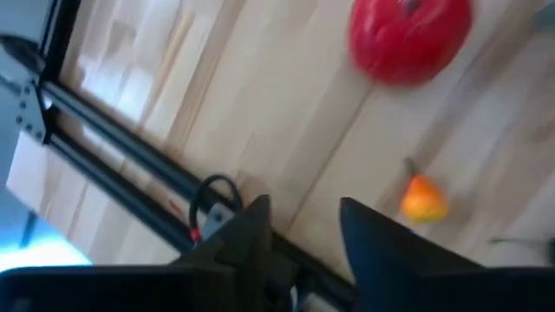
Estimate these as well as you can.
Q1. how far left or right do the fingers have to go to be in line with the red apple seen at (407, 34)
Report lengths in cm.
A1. Just about 6.5 cm right.

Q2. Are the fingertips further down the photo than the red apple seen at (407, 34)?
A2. Yes.

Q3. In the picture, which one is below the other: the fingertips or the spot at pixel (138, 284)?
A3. In the picture, the spot at pixel (138, 284) is below the fingertips.

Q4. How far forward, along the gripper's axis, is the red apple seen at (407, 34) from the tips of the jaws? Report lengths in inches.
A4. Approximately 3.3 in.

